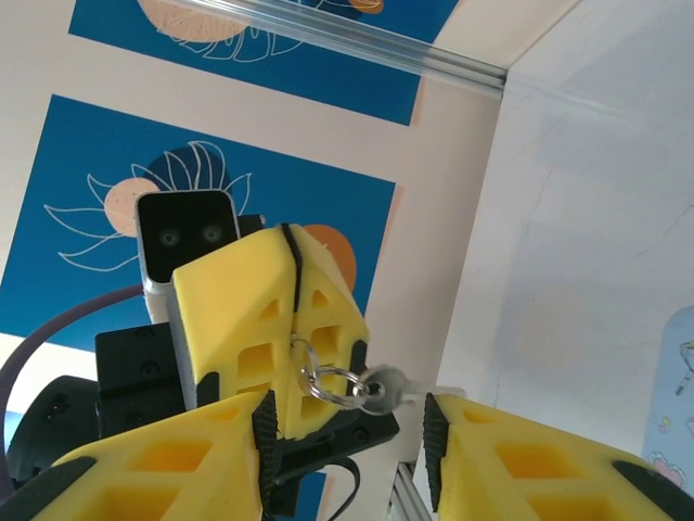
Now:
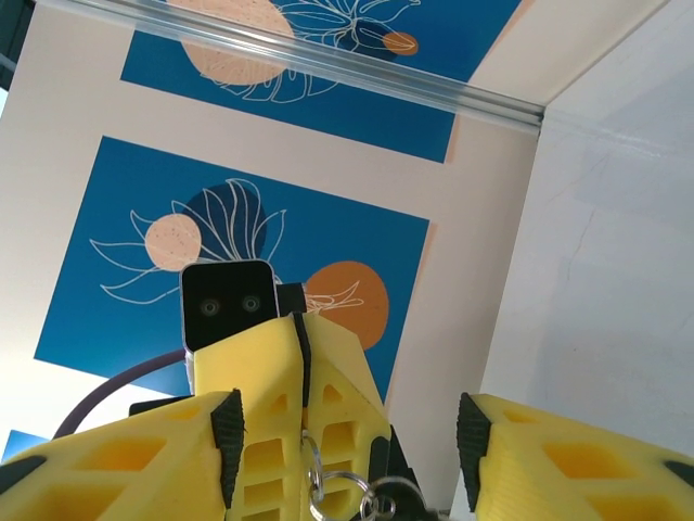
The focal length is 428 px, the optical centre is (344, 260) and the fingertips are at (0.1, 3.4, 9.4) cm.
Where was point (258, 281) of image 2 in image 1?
[219, 212]
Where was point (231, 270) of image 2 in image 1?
[190, 200]
